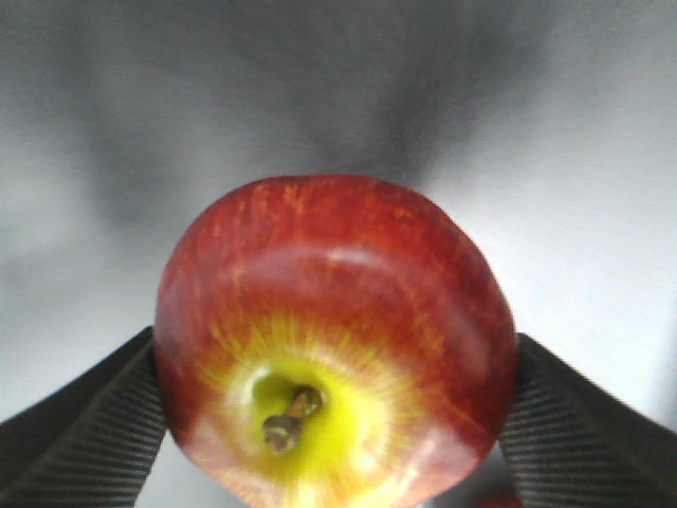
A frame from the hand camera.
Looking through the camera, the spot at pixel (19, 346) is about 21 centimetres away.
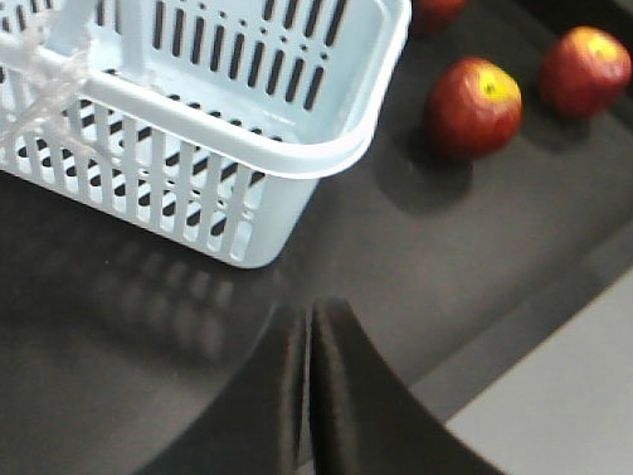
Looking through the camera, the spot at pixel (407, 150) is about 53 centimetres away.
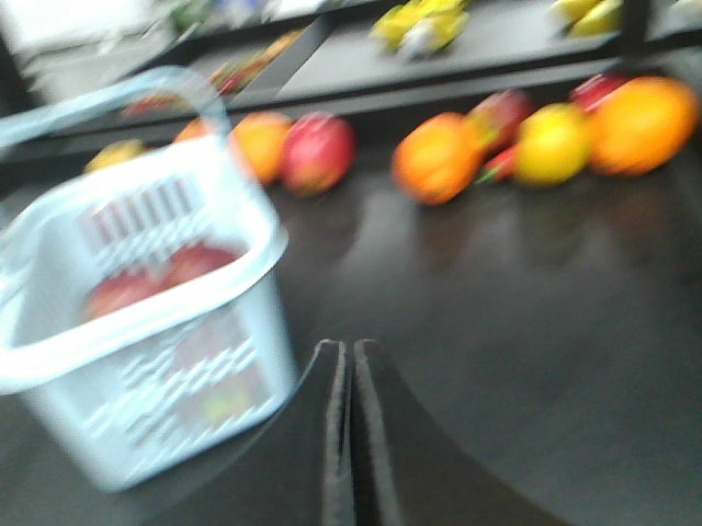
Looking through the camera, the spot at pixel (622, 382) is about 39 centimetres away.
